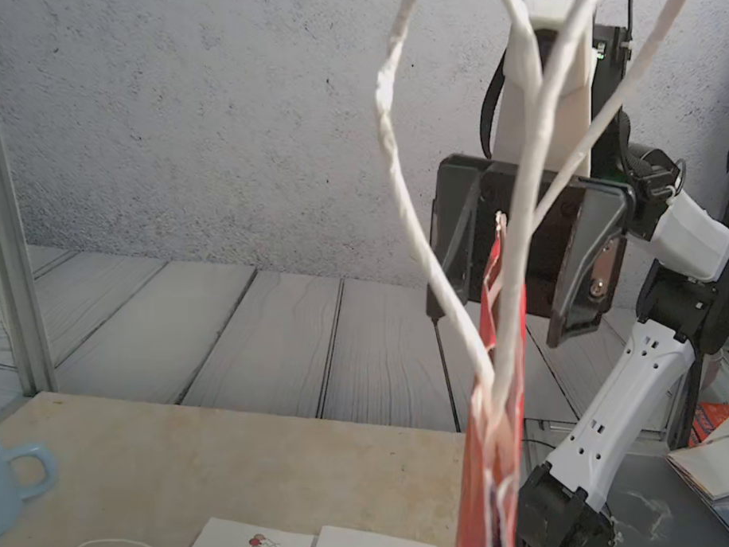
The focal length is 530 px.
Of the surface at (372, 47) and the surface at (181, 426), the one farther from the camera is the surface at (181, 426).
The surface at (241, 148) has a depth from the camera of 30.3 inches.
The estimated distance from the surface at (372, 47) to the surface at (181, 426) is 21.7 inches.
